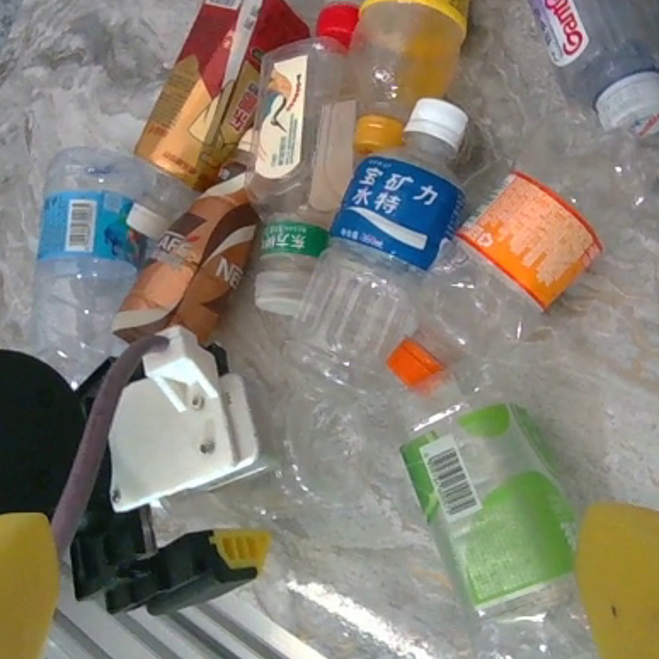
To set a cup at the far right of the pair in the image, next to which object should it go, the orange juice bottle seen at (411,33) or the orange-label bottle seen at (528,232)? the orange-label bottle
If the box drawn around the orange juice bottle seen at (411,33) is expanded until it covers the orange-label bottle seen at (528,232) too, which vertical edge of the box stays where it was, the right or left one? left
